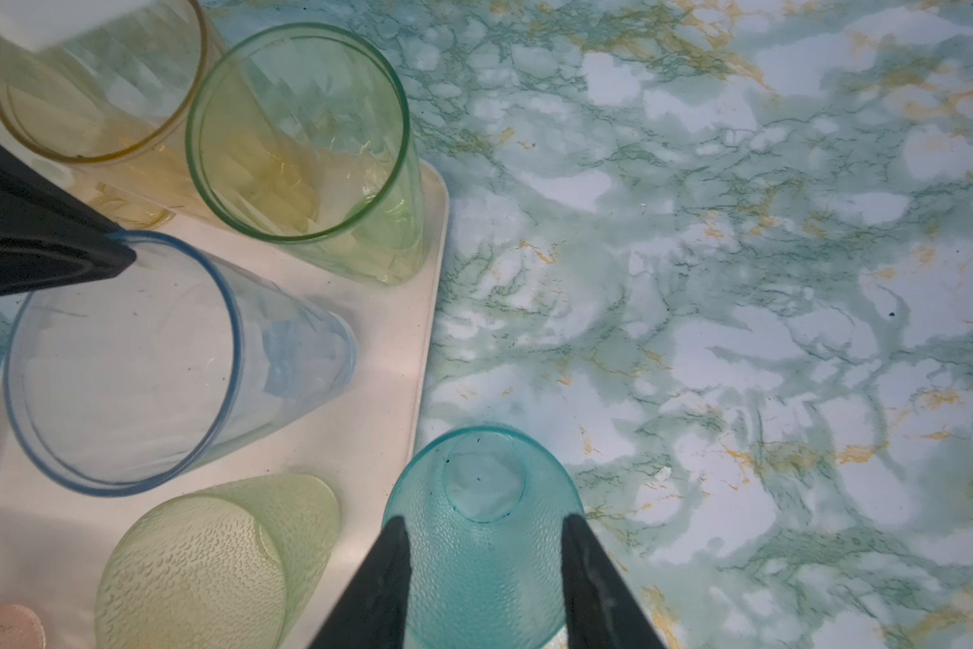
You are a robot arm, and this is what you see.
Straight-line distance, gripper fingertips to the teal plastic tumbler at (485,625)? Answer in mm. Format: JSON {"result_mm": 88}
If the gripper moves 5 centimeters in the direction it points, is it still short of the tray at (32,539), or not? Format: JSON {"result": true}
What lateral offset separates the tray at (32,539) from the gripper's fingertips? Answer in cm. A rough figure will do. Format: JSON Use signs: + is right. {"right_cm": -28}
